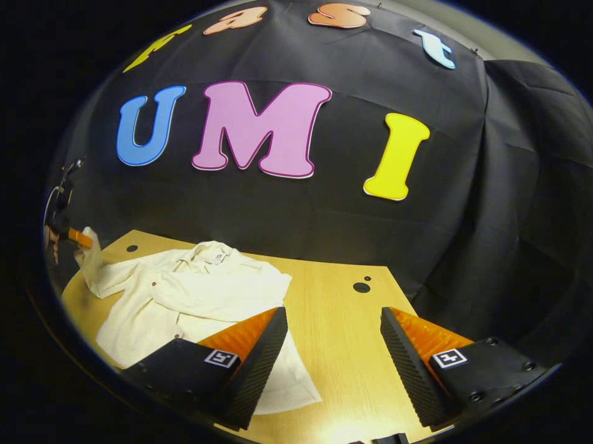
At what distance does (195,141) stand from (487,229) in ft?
3.443

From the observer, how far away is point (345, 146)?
0.502 meters

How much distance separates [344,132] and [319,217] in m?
0.299

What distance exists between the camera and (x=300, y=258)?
0.691m

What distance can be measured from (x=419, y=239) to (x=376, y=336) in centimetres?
48.3

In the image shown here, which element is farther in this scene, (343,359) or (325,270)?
(325,270)

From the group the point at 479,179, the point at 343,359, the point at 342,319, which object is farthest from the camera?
the point at 479,179

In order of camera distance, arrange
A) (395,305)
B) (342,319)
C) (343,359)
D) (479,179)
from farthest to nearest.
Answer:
(479,179)
(395,305)
(342,319)
(343,359)

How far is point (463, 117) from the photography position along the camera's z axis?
43.3 cm

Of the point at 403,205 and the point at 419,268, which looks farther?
the point at 419,268

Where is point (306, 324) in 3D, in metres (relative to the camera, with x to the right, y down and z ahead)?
(0.012, 0.265, 0.398)

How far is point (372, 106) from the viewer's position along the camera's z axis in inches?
17.55

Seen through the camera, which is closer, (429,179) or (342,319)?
(342,319)

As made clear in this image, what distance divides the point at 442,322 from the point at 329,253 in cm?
61.6

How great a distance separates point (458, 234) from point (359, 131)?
0.621 meters

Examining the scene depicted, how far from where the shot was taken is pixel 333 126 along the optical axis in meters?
0.475

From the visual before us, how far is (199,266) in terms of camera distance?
1.773 feet

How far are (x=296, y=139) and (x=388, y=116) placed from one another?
11.26 inches

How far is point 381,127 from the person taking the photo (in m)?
0.474

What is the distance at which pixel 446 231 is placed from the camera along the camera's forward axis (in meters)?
0.630

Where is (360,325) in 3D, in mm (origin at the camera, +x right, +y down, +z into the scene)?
(143, 285, 397)

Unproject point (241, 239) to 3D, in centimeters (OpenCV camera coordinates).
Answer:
(-19.0, 6.7, 66.0)

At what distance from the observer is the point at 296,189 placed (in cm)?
56.0
